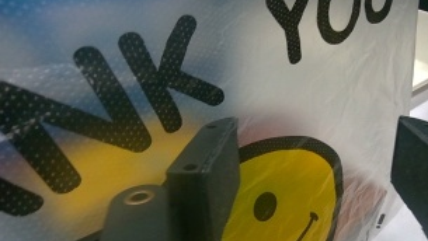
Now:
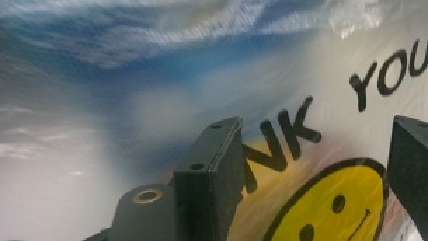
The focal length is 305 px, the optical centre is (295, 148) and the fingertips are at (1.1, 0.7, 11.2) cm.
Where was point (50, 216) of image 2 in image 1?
out of view
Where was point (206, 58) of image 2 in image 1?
out of view
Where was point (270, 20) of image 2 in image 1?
out of view
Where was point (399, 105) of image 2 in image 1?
[353, 61]
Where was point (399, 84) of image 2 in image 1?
[351, 28]
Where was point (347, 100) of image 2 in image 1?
[266, 39]
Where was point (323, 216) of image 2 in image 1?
[239, 226]
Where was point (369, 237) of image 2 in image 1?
out of view
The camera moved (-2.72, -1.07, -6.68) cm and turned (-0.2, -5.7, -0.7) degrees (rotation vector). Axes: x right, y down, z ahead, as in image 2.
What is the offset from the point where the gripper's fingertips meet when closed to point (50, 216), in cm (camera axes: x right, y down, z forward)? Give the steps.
Match in image 1: out of view, so can't triangulate
Estimated depth ≈ 8.9 cm
Right of the camera = (x - centre x) * depth / focal length = (50 - 295) * 8.9 / 305 = -7.1 cm
Down from the camera = (y - centre y) * depth / focal length = (216 - 148) * 8.9 / 305 = 2.0 cm
Offset = (right, down, depth) - fingertips = (-7.1, 2.0, 8.9) - (1.1, 0.7, 11.2) = (-8.2, 1.3, -2.3) cm
Would the fingertips close on that exact spot? no
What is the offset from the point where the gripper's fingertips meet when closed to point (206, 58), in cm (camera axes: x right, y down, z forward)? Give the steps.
Match in image 1: out of view, so can't triangulate
Estimated depth ≈ 10.9 cm
Right of the camera = (x - centre x) * depth / focal length = (206 - 295) * 10.9 / 305 = -3.2 cm
Down from the camera = (y - centre y) * depth / focal length = (58 - 148) * 10.9 / 305 = -3.2 cm
Offset = (right, down, depth) - fingertips = (-3.2, -3.2, 10.9) - (1.1, 0.7, 11.2) = (-4.3, -3.9, -0.3) cm
Would the fingertips close on that exact spot? no
